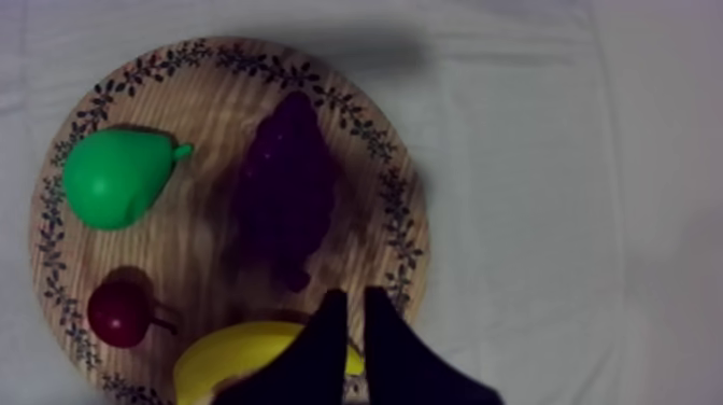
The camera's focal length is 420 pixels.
greater camera distance (the banana, the pear)	banana
greater camera distance (the board, the small red fruit)	board
the grapes span across (mm)	64
the grapes longest dimension (mm)	121
